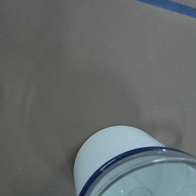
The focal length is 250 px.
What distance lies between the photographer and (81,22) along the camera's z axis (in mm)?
250

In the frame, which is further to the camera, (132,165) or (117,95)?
(117,95)

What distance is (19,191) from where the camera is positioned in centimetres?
26.0

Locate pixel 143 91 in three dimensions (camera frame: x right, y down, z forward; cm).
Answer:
(4.7, -0.7, 26.8)

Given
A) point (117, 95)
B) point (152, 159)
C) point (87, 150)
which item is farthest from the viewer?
point (117, 95)

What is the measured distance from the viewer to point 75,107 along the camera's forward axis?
0.851ft

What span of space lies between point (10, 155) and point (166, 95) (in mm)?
175

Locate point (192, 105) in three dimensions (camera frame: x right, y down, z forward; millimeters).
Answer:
(99, 8, 278)

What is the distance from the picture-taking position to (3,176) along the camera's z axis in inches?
10.10

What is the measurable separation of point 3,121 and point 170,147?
179 mm

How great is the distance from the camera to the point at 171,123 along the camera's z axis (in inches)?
10.91

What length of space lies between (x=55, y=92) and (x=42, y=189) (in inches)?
4.16

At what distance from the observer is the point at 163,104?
0.27 metres

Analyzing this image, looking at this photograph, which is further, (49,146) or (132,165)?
(49,146)

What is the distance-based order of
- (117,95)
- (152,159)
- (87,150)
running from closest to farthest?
(152,159) < (87,150) < (117,95)

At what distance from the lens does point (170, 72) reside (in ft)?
0.89

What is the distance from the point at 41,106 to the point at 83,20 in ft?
0.32

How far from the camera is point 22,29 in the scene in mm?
242

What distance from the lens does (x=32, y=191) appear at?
0.861 ft

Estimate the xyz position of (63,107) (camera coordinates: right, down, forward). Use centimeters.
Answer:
(-3.5, 1.0, 25.8)

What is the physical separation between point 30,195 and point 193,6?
10.27 inches

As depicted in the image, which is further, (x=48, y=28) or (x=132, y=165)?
(x=48, y=28)

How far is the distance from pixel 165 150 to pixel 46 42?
0.496 ft
